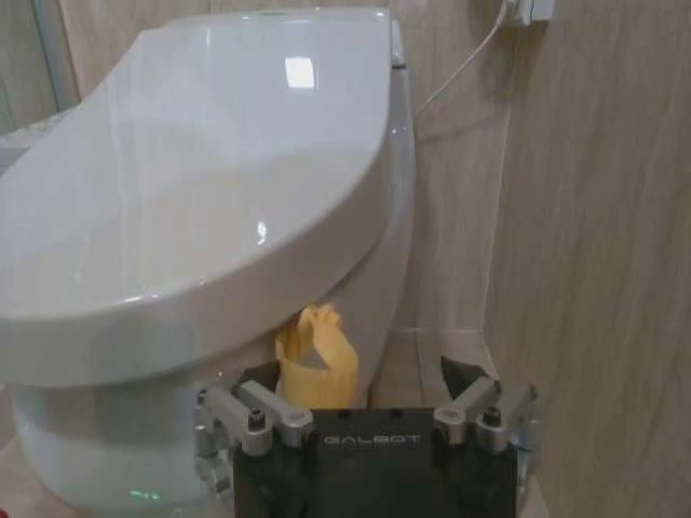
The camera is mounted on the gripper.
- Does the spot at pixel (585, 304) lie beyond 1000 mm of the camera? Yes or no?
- No
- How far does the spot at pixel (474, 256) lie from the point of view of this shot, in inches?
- 31 in
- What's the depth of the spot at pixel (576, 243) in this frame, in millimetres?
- 510 mm
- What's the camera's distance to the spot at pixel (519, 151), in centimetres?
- 71 cm
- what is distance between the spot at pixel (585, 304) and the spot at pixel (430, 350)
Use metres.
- 0.39 m
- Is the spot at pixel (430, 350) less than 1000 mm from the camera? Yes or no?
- Yes
